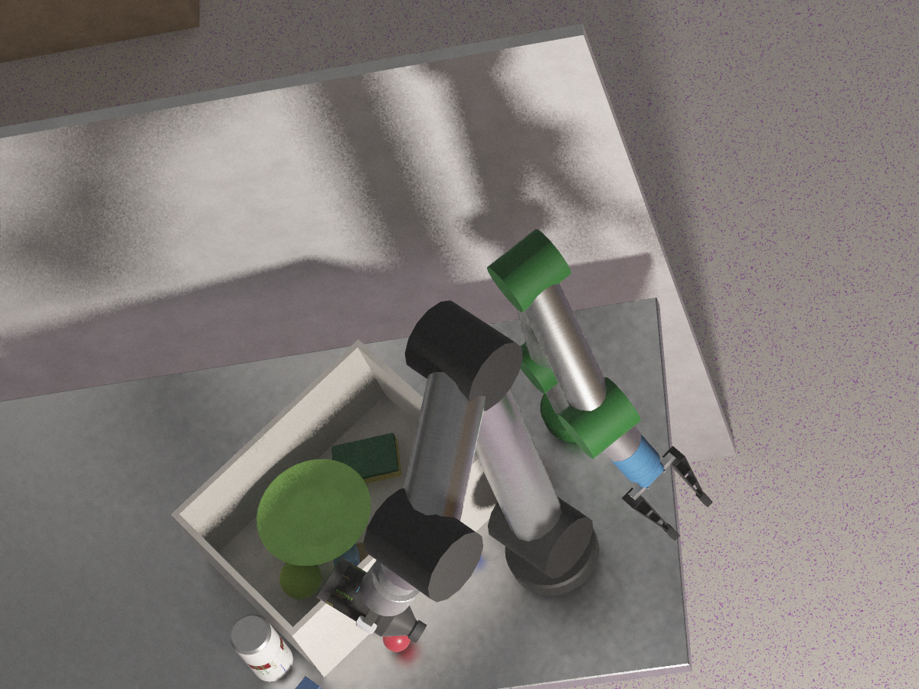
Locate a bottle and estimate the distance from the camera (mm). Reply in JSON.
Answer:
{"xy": [354, 605], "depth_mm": 3956}

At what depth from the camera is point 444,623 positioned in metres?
4.345

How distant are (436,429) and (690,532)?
1556 millimetres

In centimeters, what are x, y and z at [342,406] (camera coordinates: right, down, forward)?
(-18.6, 9.9, 448.9)

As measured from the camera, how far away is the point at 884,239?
541.1cm

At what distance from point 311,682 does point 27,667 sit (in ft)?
1.604

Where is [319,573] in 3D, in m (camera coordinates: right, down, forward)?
(-0.217, 0.356, 4.391)

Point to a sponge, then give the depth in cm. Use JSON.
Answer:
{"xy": [371, 457], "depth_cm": 448.1}

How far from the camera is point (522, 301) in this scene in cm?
389.5

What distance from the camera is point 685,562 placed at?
519.7 centimetres

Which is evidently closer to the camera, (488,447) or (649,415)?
(488,447)

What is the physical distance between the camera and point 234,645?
427.7cm

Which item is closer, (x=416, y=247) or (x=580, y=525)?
(x=580, y=525)

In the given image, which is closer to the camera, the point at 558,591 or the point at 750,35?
the point at 558,591

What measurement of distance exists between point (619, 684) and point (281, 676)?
37.42 inches

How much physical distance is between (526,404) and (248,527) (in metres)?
0.485

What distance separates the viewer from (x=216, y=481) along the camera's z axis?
4.368m

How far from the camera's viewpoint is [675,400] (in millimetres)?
5072

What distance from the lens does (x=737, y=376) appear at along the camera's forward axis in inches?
210.63
